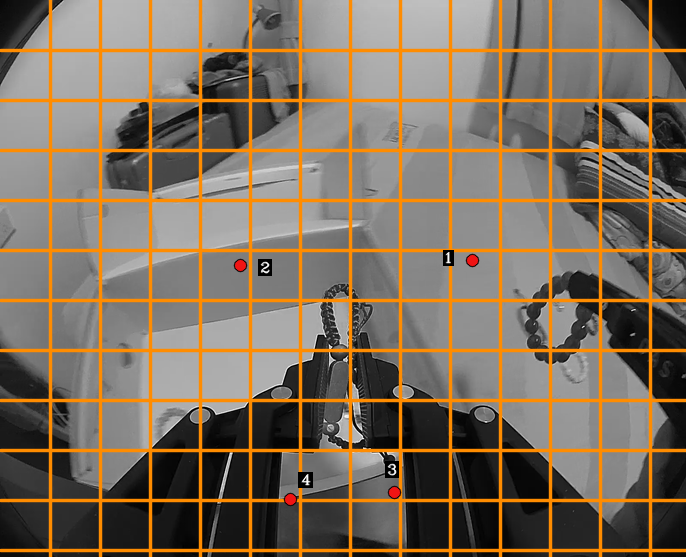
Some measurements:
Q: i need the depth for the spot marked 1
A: about 44.3 cm
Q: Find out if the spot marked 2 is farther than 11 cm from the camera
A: yep
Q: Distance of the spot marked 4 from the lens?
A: about 20.2 cm
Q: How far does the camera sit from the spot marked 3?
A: about 20.7 cm
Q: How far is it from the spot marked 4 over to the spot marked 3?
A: about 11.0 cm
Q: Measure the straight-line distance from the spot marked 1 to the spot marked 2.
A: about 39.0 cm
